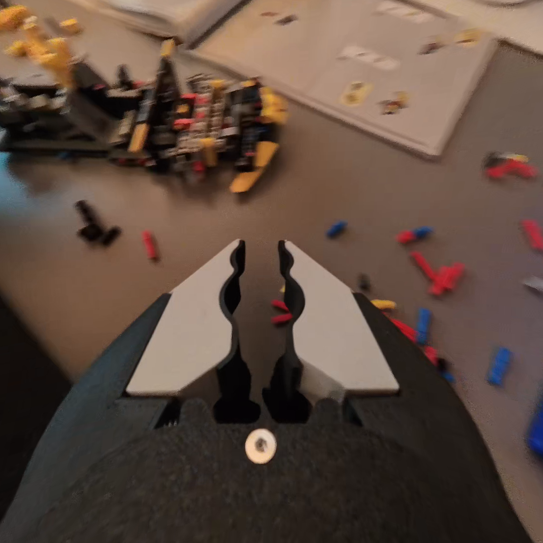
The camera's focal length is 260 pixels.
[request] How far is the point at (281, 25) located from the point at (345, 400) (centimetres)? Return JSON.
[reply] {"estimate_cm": 36.1}
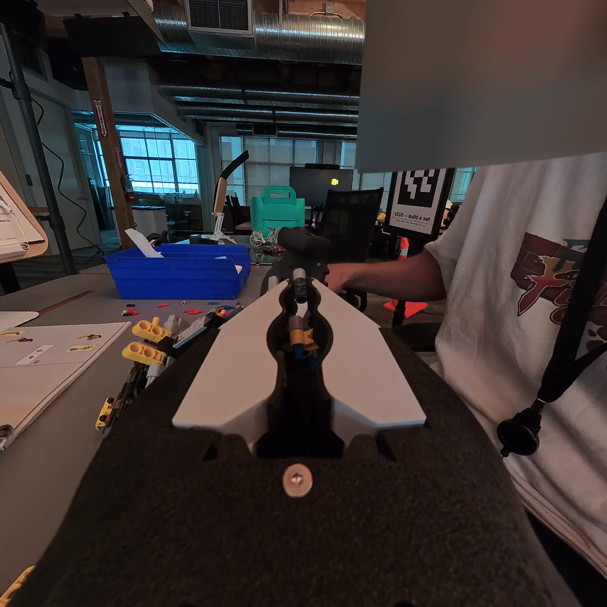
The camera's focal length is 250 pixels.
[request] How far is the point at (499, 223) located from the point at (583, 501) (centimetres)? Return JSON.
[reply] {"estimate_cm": 28.8}
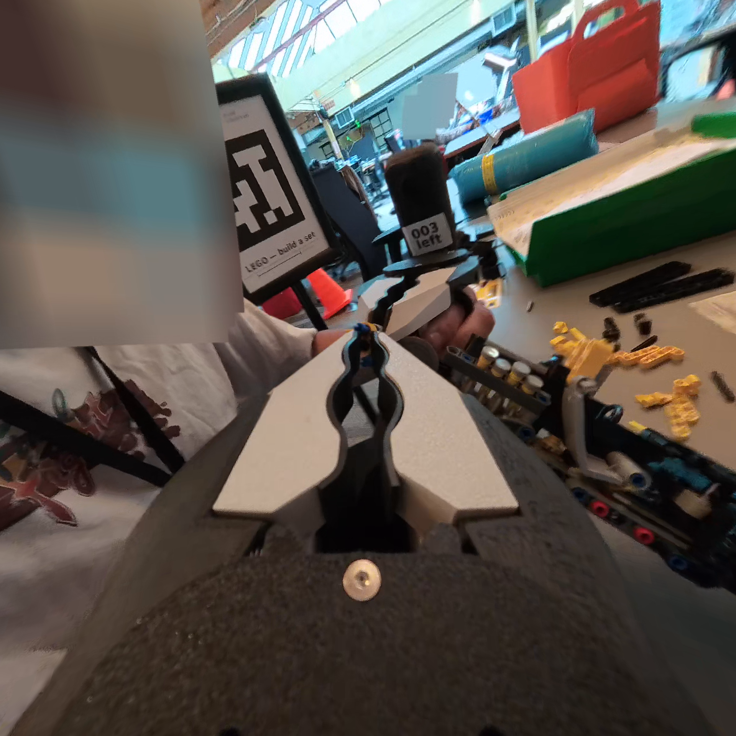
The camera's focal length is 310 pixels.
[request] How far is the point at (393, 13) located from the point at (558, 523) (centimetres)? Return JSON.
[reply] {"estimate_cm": 682.1}
